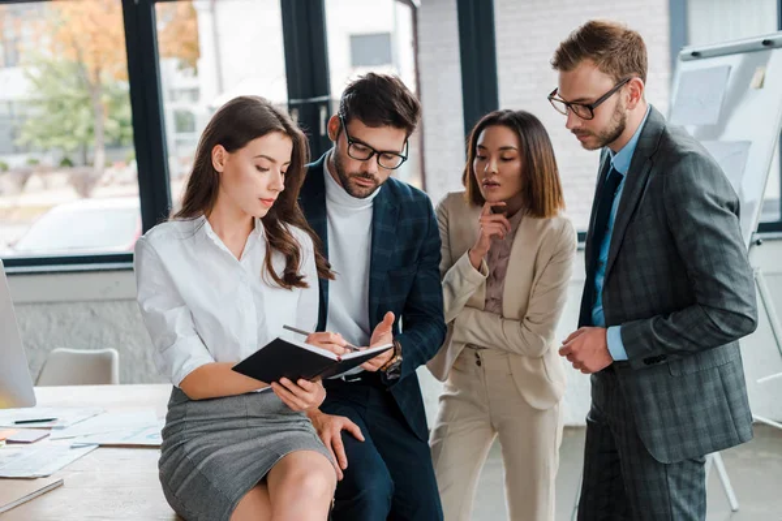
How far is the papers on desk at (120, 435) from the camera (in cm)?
248.4
